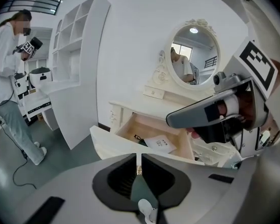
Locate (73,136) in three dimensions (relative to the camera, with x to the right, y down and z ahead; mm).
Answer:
(-827, 294, 735)

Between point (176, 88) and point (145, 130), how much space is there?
1.567 feet

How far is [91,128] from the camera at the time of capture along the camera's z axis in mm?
234

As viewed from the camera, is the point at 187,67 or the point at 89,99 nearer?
the point at 187,67

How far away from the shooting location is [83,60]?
2.009 feet

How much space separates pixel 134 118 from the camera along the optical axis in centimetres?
46.3

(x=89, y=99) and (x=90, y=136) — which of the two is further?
(x=90, y=136)

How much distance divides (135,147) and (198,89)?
71.4 centimetres

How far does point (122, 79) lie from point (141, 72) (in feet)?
0.740

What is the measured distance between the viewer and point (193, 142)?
36.6 centimetres

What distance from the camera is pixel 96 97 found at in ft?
3.237

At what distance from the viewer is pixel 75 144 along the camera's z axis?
2.546 feet

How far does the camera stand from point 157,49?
572 millimetres

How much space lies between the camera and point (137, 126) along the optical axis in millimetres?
454

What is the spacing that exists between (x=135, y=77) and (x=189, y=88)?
1.683ft

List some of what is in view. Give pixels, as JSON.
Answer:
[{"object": "oval mirror", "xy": [193, 50]}]

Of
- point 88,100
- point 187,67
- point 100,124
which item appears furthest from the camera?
point 100,124

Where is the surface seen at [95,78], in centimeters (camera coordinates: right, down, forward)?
(-56.1, -43.8, 85.5)
